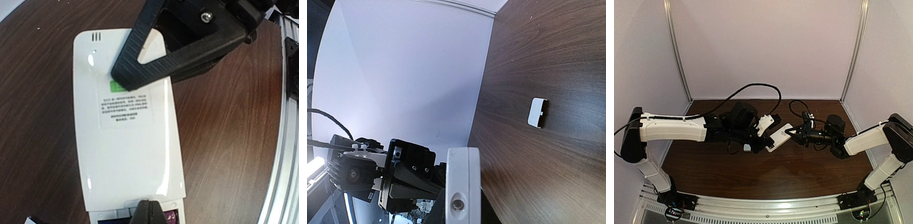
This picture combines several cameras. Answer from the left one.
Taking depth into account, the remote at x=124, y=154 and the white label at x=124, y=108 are 2.3 cm apart.
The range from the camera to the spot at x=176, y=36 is 13.0 cm.
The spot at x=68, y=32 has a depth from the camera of 36.3 cm.
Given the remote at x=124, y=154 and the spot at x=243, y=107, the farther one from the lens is the spot at x=243, y=107.
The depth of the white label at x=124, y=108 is 9.9 cm.
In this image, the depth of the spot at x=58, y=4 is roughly 40.8 cm.
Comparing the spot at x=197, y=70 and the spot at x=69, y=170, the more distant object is the spot at x=69, y=170.
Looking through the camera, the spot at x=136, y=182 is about 9.3 cm away.
